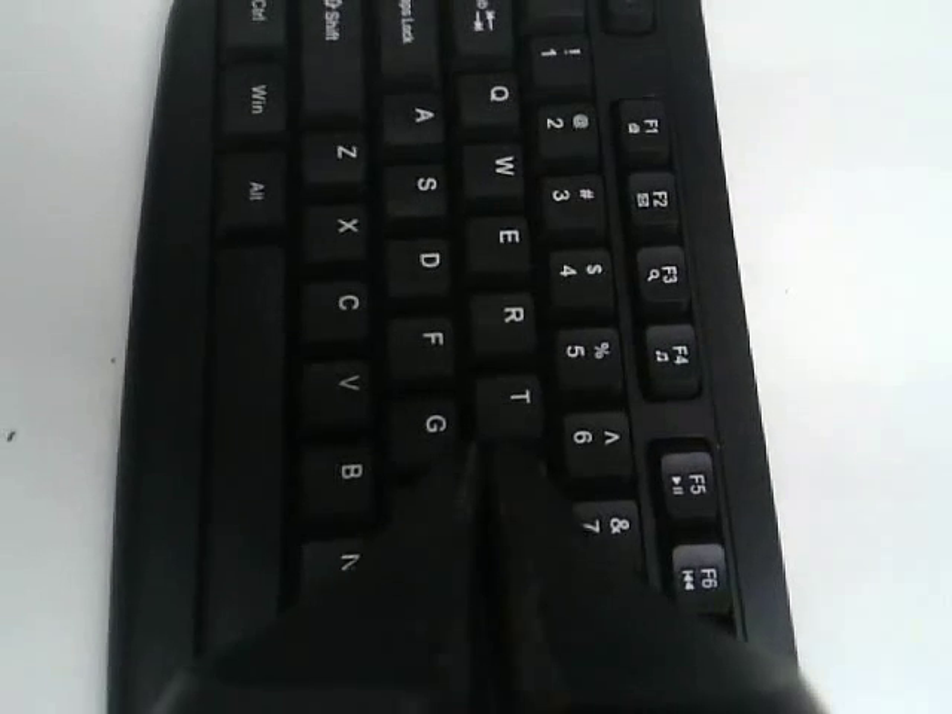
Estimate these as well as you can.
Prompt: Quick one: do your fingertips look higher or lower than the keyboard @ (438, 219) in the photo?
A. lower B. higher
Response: A. lower

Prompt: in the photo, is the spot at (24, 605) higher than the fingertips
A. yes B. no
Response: B. no

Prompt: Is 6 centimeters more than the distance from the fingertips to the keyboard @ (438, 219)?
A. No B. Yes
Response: A. No

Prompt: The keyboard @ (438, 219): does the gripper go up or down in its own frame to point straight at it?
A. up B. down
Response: A. up

